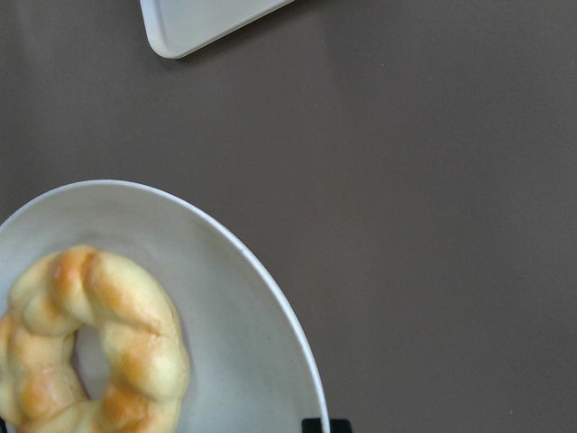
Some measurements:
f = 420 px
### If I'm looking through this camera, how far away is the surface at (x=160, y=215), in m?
About 0.180 m.

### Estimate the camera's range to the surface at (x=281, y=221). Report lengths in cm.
About 37.6 cm.

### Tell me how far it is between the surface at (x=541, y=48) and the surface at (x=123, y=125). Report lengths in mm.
About 393 mm.

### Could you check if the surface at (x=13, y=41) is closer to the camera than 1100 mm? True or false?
True.

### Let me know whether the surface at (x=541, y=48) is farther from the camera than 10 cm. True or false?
True.

